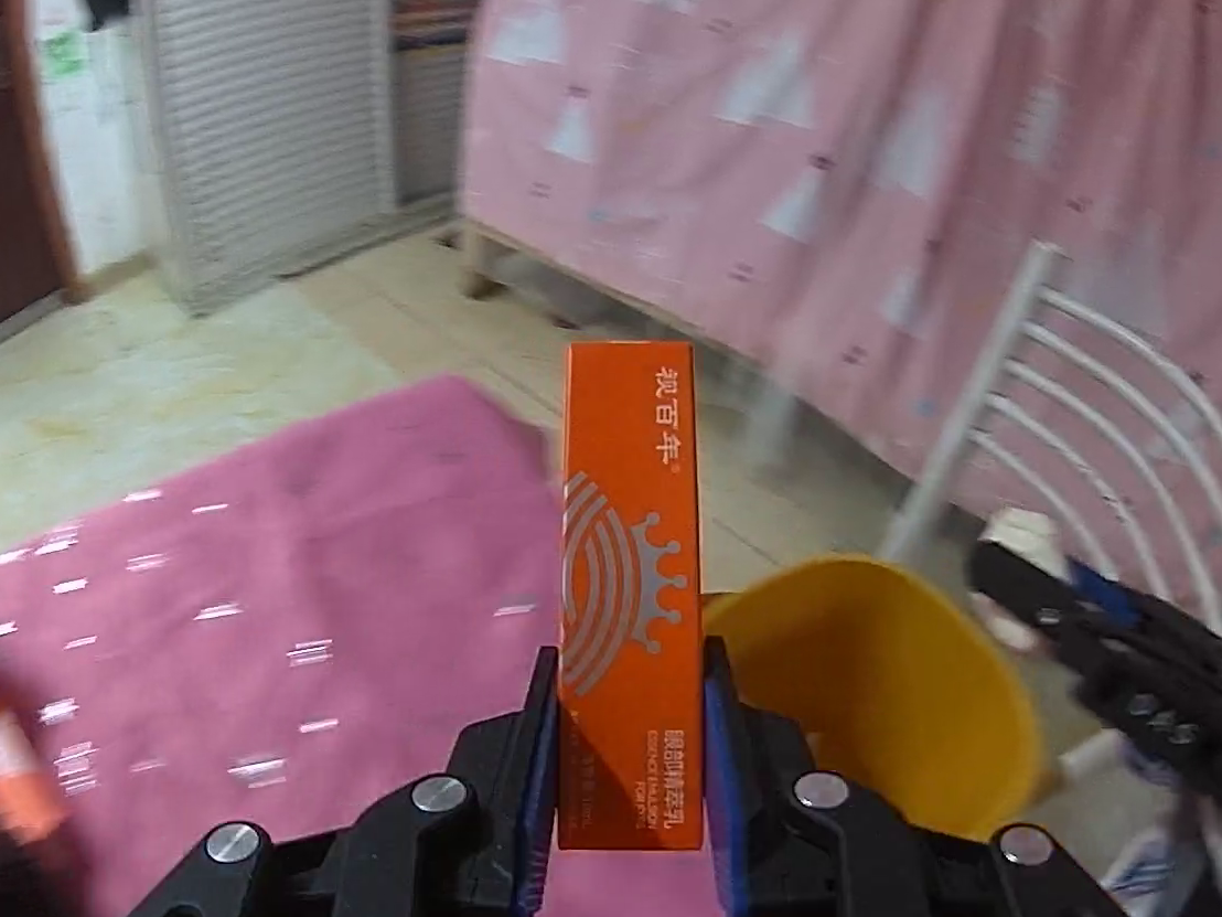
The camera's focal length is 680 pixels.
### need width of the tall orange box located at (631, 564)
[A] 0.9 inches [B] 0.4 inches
A

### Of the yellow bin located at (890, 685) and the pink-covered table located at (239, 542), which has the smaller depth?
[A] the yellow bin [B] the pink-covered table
B

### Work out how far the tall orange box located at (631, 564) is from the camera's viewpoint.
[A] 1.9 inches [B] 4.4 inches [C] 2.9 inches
B

